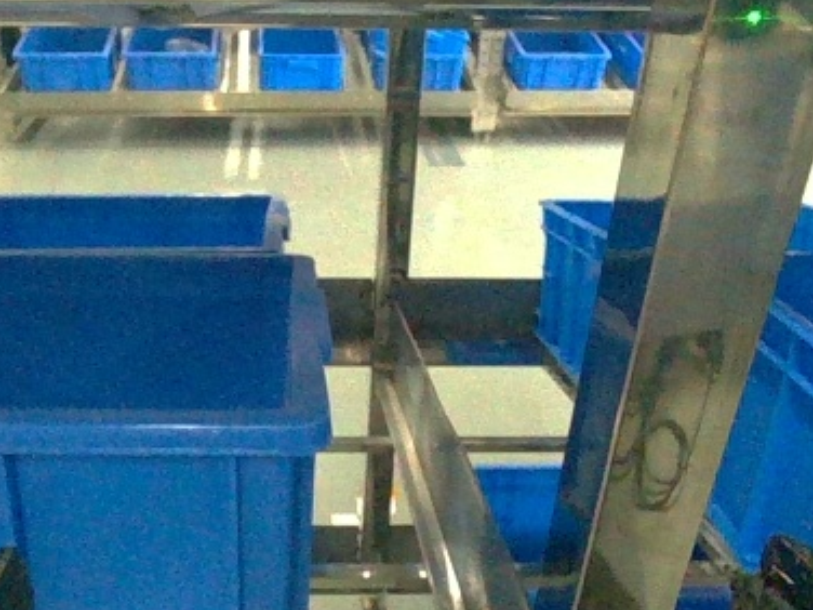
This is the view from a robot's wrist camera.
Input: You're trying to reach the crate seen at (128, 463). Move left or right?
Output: Left
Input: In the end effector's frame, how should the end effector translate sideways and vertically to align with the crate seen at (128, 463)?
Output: Left 8.9 centimetres, then down 16.0 centimetres
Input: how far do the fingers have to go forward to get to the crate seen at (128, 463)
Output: 22.8 centimetres
